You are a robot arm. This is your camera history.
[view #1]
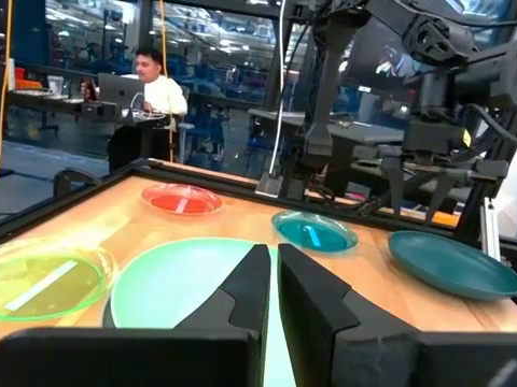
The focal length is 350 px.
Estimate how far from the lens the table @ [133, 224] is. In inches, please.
approx. 20.9 inches

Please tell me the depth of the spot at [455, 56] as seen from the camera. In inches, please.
approx. 17.8 inches

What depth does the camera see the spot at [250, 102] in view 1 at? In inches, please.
approx. 132.5 inches

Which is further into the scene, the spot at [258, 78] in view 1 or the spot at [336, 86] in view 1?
the spot at [258, 78] in view 1

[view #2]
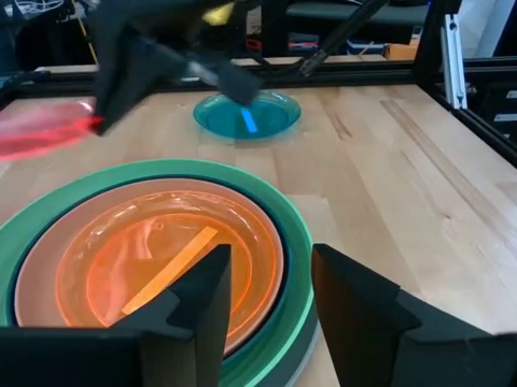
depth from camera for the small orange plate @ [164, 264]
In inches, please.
approx. 10.5 inches

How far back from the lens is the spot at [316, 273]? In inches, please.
approx. 3.9 inches

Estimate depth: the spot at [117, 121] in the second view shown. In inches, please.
approx. 10.3 inches

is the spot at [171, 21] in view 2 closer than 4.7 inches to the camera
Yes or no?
no

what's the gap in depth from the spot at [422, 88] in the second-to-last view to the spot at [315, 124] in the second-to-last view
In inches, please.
approx. 8.2 inches

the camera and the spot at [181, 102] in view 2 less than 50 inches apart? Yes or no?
yes

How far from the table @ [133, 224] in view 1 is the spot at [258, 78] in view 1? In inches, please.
approx. 118.8 inches

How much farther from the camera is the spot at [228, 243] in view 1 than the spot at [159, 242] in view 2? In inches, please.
6.3 inches

